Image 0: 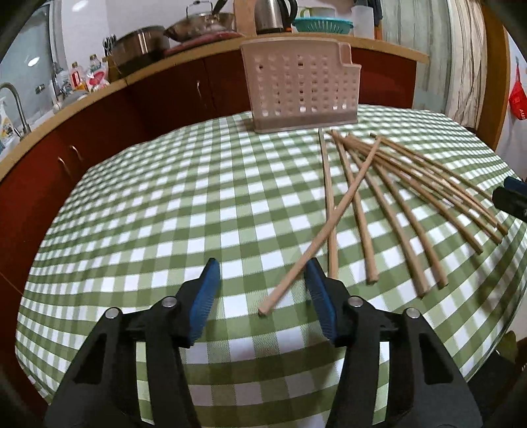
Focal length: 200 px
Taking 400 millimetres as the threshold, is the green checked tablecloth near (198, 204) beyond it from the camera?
no

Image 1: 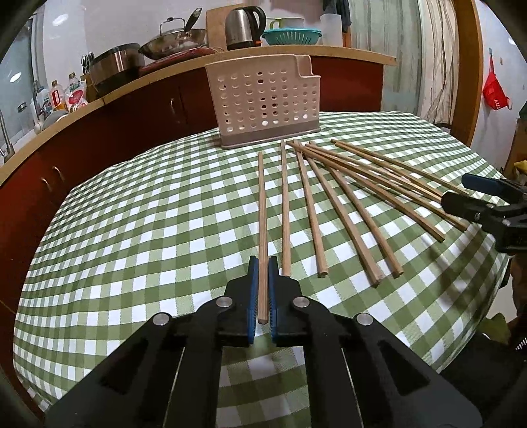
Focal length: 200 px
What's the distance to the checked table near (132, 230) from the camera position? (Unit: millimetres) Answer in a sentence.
The range from the camera to the checked table near (132, 230) is 198 millimetres.

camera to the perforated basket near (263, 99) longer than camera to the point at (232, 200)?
yes

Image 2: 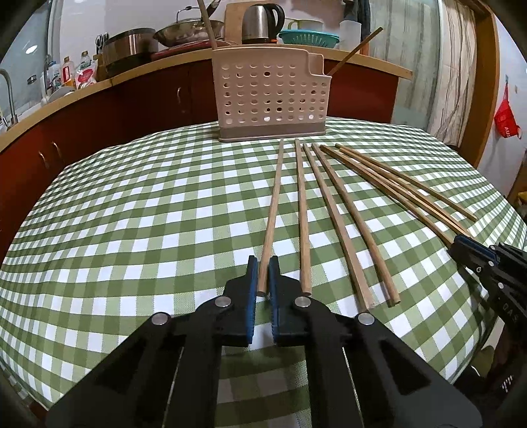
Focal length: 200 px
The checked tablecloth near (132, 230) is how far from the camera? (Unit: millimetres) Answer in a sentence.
From where the picture was taken, the checked tablecloth near (132, 230) is about 157 millimetres away.

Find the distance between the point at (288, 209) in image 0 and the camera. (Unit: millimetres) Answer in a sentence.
Looking through the camera, the point at (288, 209) in image 0 is about 174 millimetres away.

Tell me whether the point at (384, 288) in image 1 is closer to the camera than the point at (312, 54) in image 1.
yes

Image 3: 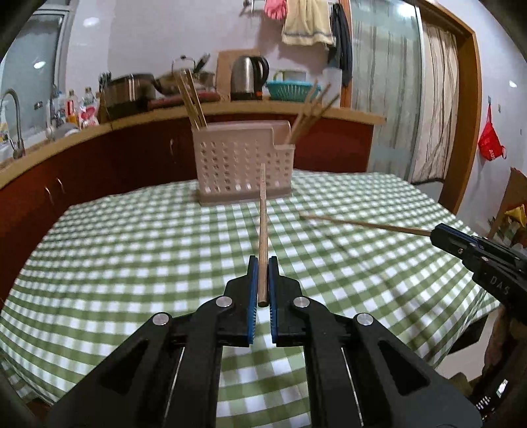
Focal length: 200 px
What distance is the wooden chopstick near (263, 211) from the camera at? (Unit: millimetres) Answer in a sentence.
The scene depth at the wooden chopstick near (263, 211) is 164 millimetres.

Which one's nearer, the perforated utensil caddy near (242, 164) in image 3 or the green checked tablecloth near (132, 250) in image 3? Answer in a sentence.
Of the perforated utensil caddy near (242, 164) in image 3 and the green checked tablecloth near (132, 250) in image 3, nearest the camera position is the green checked tablecloth.

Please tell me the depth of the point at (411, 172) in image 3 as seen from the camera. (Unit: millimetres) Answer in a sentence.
The camera sees the point at (411, 172) in image 3 at a depth of 1329 millimetres.

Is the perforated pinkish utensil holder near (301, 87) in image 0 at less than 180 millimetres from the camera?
no

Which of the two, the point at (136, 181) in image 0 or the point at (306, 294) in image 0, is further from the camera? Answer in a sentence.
In terms of distance to the camera, between the point at (136, 181) in image 0 and the point at (306, 294) in image 0 the larger belongs to the point at (136, 181) in image 0.

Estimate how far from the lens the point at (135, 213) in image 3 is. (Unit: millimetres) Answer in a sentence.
Measured from the camera, the point at (135, 213) in image 3 is 346 millimetres away.

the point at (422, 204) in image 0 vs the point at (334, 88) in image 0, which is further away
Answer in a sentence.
Of the pair the point at (422, 204) in image 0 and the point at (334, 88) in image 0, the one farther out is the point at (334, 88) in image 0.

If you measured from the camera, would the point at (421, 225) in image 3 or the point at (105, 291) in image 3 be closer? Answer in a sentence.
Comparing the point at (421, 225) in image 3 with the point at (105, 291) in image 3, the nearer to the camera is the point at (105, 291) in image 3.

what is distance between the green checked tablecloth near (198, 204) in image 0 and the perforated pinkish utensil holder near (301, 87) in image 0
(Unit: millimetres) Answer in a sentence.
A straight line from the green checked tablecloth near (198, 204) in image 0 to the perforated pinkish utensil holder near (301, 87) in image 0 would be 214 millimetres long.

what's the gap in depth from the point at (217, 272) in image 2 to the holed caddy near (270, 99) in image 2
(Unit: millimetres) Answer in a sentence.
The front-to-back separation from the point at (217, 272) in image 2 back to the holed caddy near (270, 99) in image 2 is 132 millimetres.

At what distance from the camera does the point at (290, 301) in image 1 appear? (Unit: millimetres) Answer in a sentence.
The point at (290, 301) in image 1 lies at roughly 76 millimetres from the camera.

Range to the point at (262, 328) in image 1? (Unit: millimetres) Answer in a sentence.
Relative to the camera, the point at (262, 328) in image 1 sits at a depth of 116 millimetres.

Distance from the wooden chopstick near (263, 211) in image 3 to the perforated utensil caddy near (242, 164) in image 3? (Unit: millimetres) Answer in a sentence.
The distance separating the perforated utensil caddy near (242, 164) in image 3 and the wooden chopstick near (263, 211) in image 3 is roughly 202 millimetres.

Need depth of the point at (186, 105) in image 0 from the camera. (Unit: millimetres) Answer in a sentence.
From the lens, the point at (186, 105) in image 0 is about 636 millimetres away.

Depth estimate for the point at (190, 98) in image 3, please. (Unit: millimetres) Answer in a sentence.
Measured from the camera, the point at (190, 98) in image 3 is 263 millimetres away.

